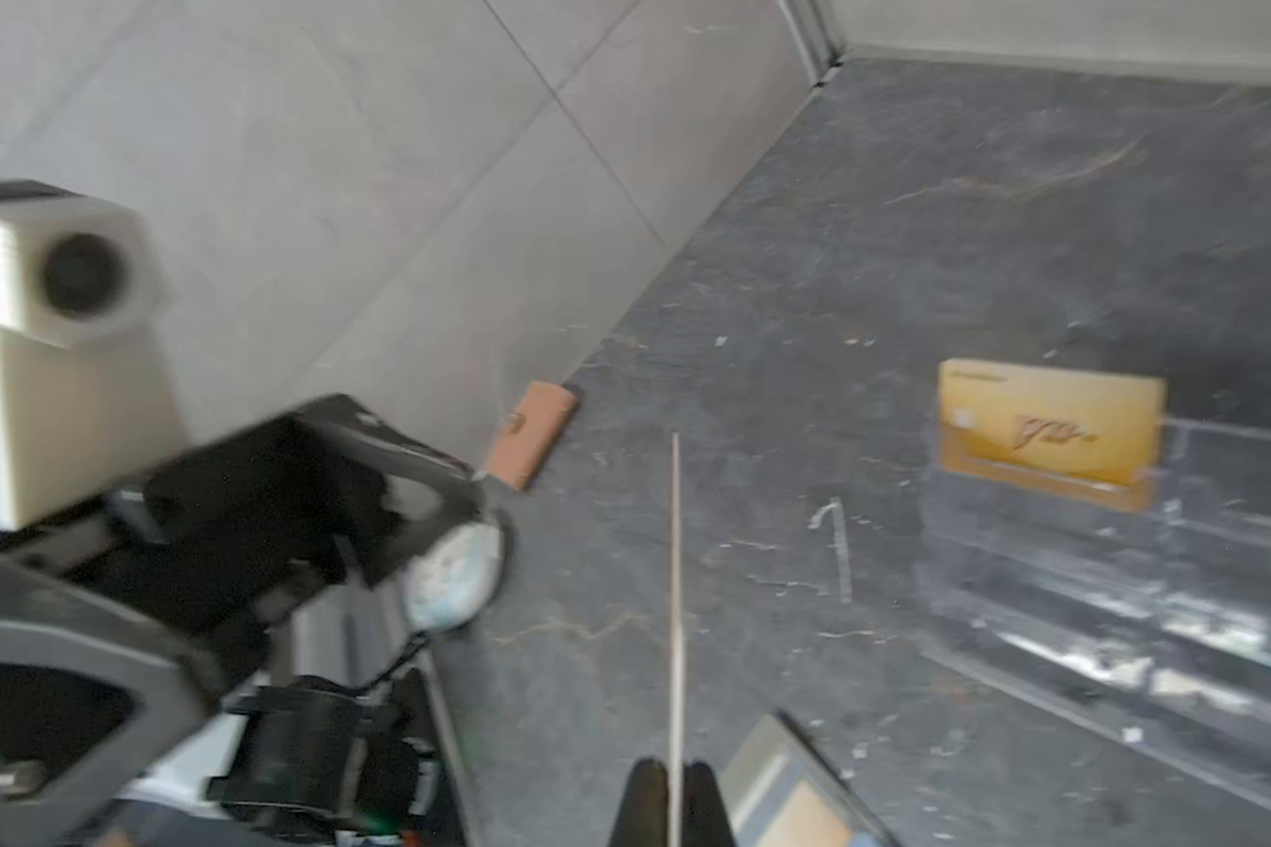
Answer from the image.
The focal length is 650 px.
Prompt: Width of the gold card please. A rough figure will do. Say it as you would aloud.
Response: five centimetres

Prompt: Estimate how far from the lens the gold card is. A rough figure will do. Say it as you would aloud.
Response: twenty-eight centimetres

